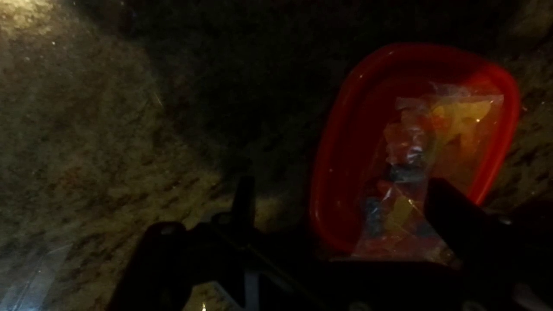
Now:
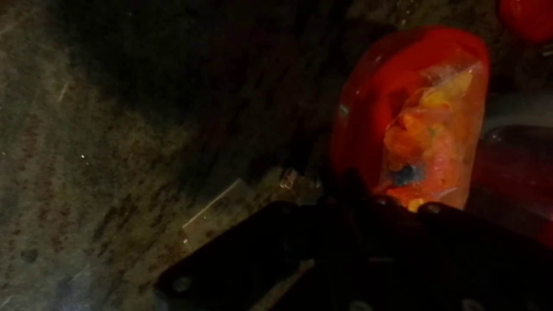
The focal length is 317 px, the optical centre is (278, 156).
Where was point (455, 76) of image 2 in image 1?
moved
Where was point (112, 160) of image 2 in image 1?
[34, 181]
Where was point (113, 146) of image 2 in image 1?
[42, 164]
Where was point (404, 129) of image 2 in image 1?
moved
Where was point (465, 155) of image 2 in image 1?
moved
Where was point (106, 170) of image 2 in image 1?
[22, 191]
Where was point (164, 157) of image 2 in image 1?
[109, 198]
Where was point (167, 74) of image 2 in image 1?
[149, 97]
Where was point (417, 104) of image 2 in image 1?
moved
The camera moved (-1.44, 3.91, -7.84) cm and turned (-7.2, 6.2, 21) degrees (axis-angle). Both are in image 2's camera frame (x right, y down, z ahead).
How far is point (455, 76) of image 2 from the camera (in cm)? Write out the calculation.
In image 1: it moved, so can't triangulate
Depth: about 17.1 cm
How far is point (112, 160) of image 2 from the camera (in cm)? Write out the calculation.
In image 1: (34, 181)
Lens distortion: small
Without the rotation = (34, 181) rotated by (7.2, -6.2, -21) degrees = (2, 241)
Parallax in x = 2 - 112 = -110 px
Pixels from centre = 2 - 278 = -276 px
Depth = (focal length * move right - pixels from centre * move ahead) / parallax = (317 * (-1.44) - (-276) * (-7.84)) / (-110) = (-456.48 - 2163.84) / (-110) = -2620.32 / (-110) = 23.8 cm
